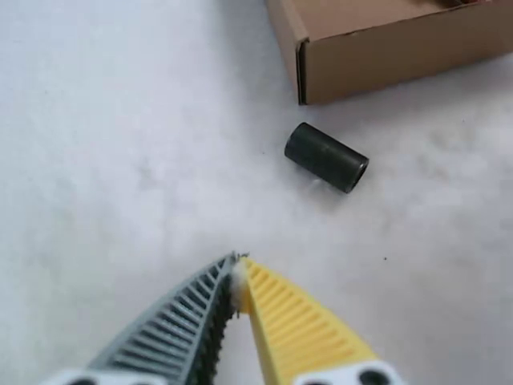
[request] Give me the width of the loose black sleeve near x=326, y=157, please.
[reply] ~19 mm
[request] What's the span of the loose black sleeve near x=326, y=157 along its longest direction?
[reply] ~38 mm
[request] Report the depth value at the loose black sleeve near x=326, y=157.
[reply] ~164 mm
